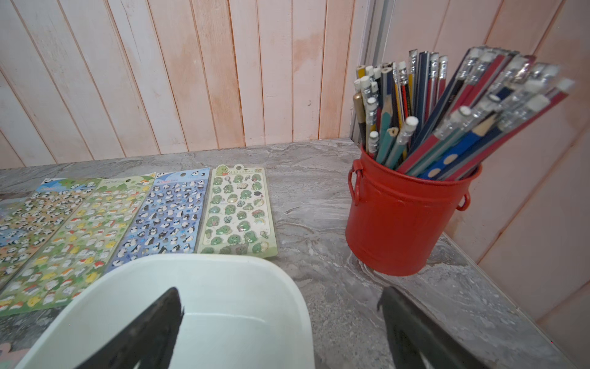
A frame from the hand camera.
so is the cat sticker sheet seen at (68,263) left of the tool tip or what
Reply YES or NO.
Answer: YES.
Depth estimate for the cat sticker sheet seen at (68,263), please.
Answer: 0.248 m.
